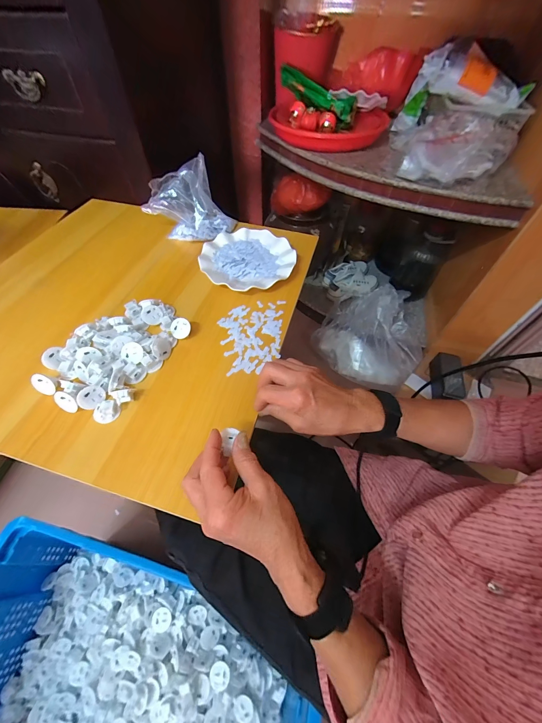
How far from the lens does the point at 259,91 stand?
2.918 ft

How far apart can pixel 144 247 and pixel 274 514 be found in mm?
611

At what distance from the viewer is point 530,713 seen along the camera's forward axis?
18.3 cm

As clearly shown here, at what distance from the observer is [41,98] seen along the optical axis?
56.5cm

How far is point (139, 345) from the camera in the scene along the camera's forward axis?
1.343 feet

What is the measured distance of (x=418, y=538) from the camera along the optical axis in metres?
0.317

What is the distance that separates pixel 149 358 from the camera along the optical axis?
405 millimetres

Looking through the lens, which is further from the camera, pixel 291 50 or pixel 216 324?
pixel 291 50

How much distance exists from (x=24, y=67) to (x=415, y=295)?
1.280 meters

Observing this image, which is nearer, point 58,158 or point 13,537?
point 13,537

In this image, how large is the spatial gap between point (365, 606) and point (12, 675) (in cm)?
71.4

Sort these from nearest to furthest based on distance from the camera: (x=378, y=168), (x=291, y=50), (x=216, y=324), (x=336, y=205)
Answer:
(x=216, y=324) < (x=378, y=168) < (x=291, y=50) < (x=336, y=205)

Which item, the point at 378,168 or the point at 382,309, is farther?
the point at 382,309

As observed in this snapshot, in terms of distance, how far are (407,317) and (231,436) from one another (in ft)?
3.569

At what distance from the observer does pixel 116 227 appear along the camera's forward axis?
61.2 centimetres

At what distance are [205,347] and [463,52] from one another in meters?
0.913

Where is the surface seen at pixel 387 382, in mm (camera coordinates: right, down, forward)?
(436, 78, 1029)

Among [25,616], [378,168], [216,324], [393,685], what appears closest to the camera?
[393,685]

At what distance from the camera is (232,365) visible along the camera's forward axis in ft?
1.377

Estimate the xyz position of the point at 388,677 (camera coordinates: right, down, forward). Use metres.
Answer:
(0.096, 0.258, 0.225)

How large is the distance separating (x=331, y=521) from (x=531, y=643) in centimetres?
27.1

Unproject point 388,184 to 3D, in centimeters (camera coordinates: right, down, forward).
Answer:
(30.0, -45.2, 70.4)

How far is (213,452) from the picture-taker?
0.275 metres
